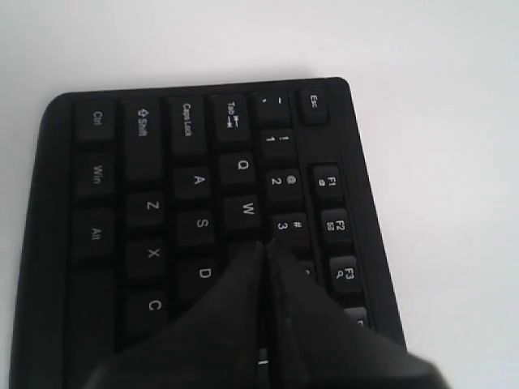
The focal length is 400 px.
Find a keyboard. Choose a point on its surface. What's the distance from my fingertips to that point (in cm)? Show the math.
Where the fingertips would meet: pixel (264, 291), depth: about 12.0 cm
Keyboard: pixel (154, 180), depth: about 16.2 cm
Ahead = object depth - fingertip depth = 16.2 - 12.0 = 4.2 cm
Right of the fingertips: about -4.4 cm
Down from the fingertips: about -3.3 cm
Total distance = sqrt(ahead^2 + right^2 + down^2) = sqrt(4.2^2 + (-4.4)^2 + (-3.3)^2) = 6.9 cm
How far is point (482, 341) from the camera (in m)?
0.172
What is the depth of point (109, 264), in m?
0.151
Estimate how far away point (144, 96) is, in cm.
17.7
